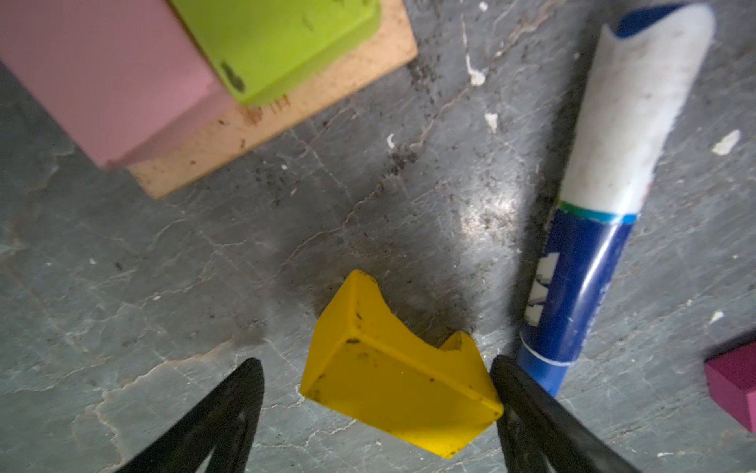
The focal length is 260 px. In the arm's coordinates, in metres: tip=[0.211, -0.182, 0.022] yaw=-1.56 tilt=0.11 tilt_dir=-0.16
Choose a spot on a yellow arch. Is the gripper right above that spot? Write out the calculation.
Yellow arch: at (393, 384)
Going straight down, the gripper lands at: (375, 377)
Gap right in the picture ≈ 0.005 m
Gap up in the picture ≈ 0.013 m, ignoring height (the point only appears below the landing spot because of the viewpoint)
Picture right, in the arm's axes = (cos(yaw), sin(yaw)) = (cos(-1.56), sin(-1.56)) = (0.011, -1.000)
Picture up, in the arm's axes = (-sin(yaw), cos(yaw)) = (1.000, 0.011)
Move = gap right × picture right + gap up × picture up = 0.005 × (0.011, -1.000) + 0.013 × (1.000, 0.011) = (0.013, -0.005) m
New position = tip + move = (0.211, -0.182) + (0.013, -0.005) = (0.224, -0.187) m
Length of the move = √(0.013² + (-0.005)²) = 0.014 m
Lined up (within 0.02 m)? 0.014 < 0.02, so yes
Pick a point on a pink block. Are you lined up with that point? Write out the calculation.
Pink block: at (106, 78)
Going straight down, the gripper lands at: (375, 377)
Gap right in the picture ≈ -0.047 m
Gap up in the picture ≈ 0.087 m
Picture right, in the arm's axes = (cos(yaw), sin(yaw)) = (cos(-1.56), sin(-1.56)) = (0.011, -1.000)
Picture up, in the arm's axes = (-sin(yaw), cos(yaw)) = (1.000, 0.011)
Move = gap right × picture right + gap up × picture up = -0.047 × (0.011, -1.000) + 0.087 × (1.000, 0.011) = (0.086, 0.048) m
New position = tip + move = (0.211, -0.182) + (0.086, 0.048) = (0.297, -0.134) m
Length of the move = √(0.086² + 0.048²) = 0.098 m
Lined up (within 0.02 m)? 0.098 ≥ 0.02, so no
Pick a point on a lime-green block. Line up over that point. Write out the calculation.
Lime-green block: at (278, 36)
Going straight down, the gripper lands at: (375, 377)
Gap right in the picture ≈ -0.016 m
Gap up in the picture ≈ 0.092 m
Picture right, in the arm's axes = (cos(yaw), sin(yaw)) = (cos(-1.56), sin(-1.56)) = (0.011, -1.000)
Picture up, in the arm's axes = (-sin(yaw), cos(yaw)) = (1.000, 0.011)
Move = gap right × picture right + gap up × picture up = -0.016 × (0.011, -1.000) + 0.092 × (1.000, 0.011) = (0.092, 0.017) m
New position = tip + move = (0.211, -0.182) + (0.092, 0.017) = (0.303, -0.165) m
Length of the move = √(0.092² + 0.017²) = 0.094 m
Lined up before moving (within 0.02 m)? 0.094 ≥ 0.02, so no
